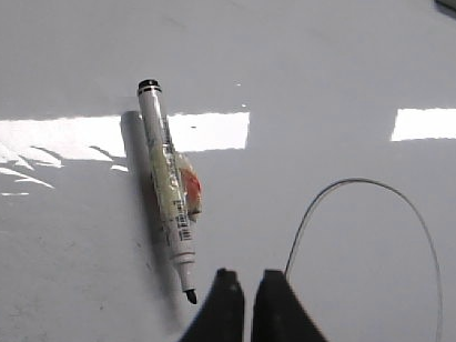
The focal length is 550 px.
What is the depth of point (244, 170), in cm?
37.5
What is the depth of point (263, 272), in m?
0.345
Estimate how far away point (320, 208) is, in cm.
39.0
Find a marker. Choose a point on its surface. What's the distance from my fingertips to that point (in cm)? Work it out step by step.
Where the fingertips would meet: pixel (249, 310), depth ≈ 11.6 cm
Marker: pixel (163, 160), depth ≈ 32.7 cm
Forward = object depth - fingertip depth = 32.7 - 11.6 = 21.1 cm
Right of the fingertips ≈ -5.2 cm
Down from the fingertips ≈ -2.9 cm
Straight-line distance = √(forward² + right² + down²) = √(21.1² + (-5.2)² + (-2.9)²) = 21.9 cm
